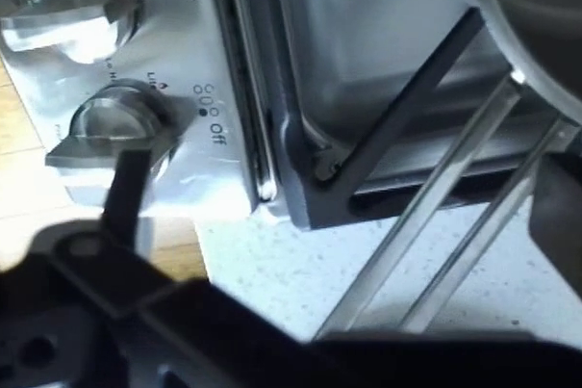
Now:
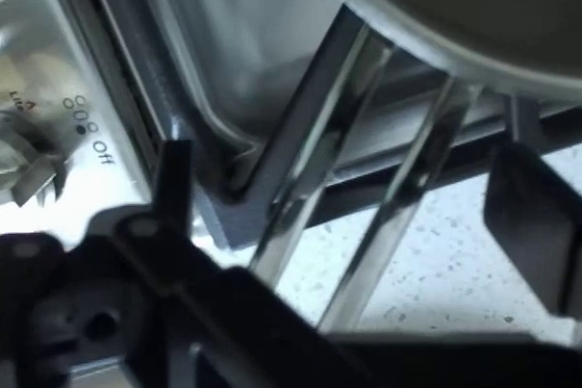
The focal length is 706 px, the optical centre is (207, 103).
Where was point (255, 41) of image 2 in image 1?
[344, 58]
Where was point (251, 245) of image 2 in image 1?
[329, 227]
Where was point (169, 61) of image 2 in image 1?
[290, 67]
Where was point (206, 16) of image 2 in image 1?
[310, 32]
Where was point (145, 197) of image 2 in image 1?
[244, 176]
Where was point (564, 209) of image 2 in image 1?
out of view
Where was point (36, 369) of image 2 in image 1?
on the gripper
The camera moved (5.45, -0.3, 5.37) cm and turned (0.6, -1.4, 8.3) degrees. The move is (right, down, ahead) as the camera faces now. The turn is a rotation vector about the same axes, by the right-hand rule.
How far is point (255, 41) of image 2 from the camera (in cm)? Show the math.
Same point in image 1: (344, 58)
Lens distortion: small
Corrected for the turn = (344, 58) rotated by (-0.6, 1.4, -8.3) degrees = (354, 45)
Disparity in x = 354 - 255 = 99 px
Pixels from centre = 354 - 207 = 147 px
Depth = (focal length * move right - pixels from centre * move ahead) / disparity = (706 * 5.45 - 147 * 5.37) / 99 = (3847.7 - 789.39) / 99 = 3058.31 / 99 = 30.9 cm
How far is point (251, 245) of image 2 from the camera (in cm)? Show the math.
Same point in image 1: (329, 227)
Lens distortion: small
Corrected for the turn = (329, 227) rotated by (-0.6, 1.4, -8.3) degrees = (364, 215)
Disparity in x = 364 - 251 = 113 px
Pixels from centre = 364 - 207 = 157 px
Depth = (focal length * move right - pixels from centre * move ahead) / disparity = (706 * 5.45 - 157 * 5.37) / 113 = (3847.7 - 843.09) / 113 = 3004.61 / 113 = 26.6 cm
